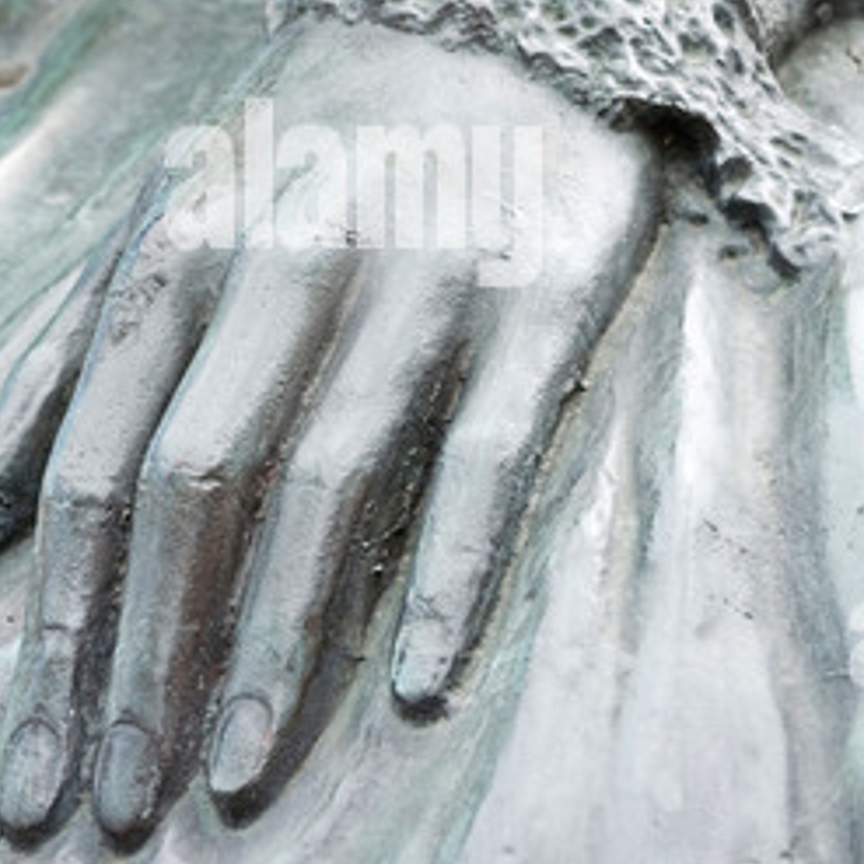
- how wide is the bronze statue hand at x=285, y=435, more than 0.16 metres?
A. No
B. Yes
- A
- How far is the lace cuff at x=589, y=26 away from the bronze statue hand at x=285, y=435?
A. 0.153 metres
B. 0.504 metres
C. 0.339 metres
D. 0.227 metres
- A
